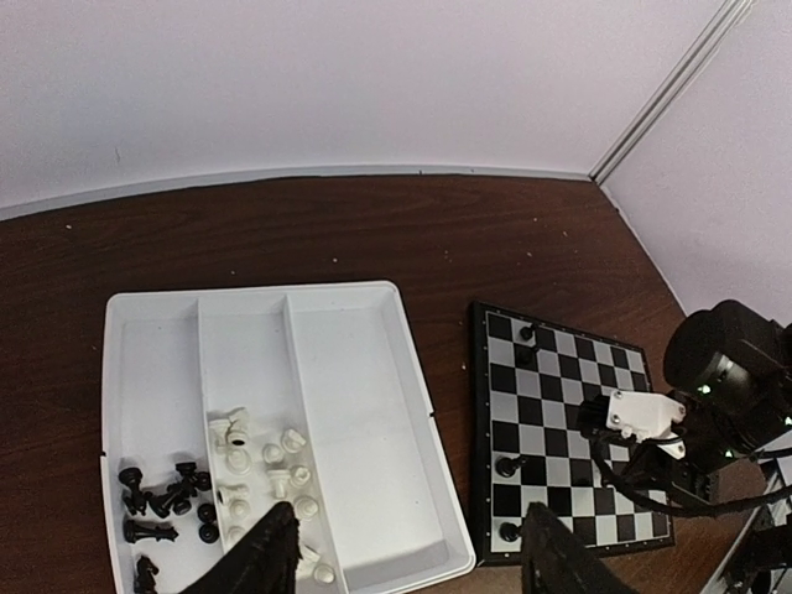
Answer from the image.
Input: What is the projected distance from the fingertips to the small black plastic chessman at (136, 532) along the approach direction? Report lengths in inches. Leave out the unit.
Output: 3.1
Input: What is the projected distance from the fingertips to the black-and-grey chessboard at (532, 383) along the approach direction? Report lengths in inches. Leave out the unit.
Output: 11.7
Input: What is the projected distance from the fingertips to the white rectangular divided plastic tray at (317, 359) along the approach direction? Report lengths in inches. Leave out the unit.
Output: 10.2
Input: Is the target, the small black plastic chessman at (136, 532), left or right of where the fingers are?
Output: left
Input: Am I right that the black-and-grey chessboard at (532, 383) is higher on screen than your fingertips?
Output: Yes.
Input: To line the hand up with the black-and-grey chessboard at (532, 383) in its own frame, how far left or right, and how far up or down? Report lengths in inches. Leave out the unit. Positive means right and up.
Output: (5.2, -6.5)
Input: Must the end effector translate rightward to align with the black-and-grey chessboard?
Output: Yes.
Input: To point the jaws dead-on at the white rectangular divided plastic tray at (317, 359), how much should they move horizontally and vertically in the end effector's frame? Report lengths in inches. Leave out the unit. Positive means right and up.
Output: (-3.4, -4.4)
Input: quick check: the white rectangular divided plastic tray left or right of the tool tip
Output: left
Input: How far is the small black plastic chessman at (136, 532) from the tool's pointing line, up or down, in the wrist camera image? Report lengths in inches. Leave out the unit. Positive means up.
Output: -6.3
